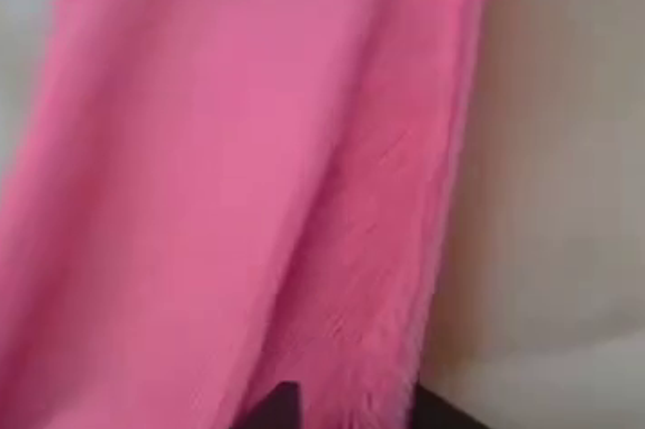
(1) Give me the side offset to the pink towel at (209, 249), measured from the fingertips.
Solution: 1.3 inches left, approximately.
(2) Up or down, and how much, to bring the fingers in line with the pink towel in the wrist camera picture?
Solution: Jog 0.7 inches up.
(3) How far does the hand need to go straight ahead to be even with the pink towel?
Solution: About 1.7 inches along the axis.
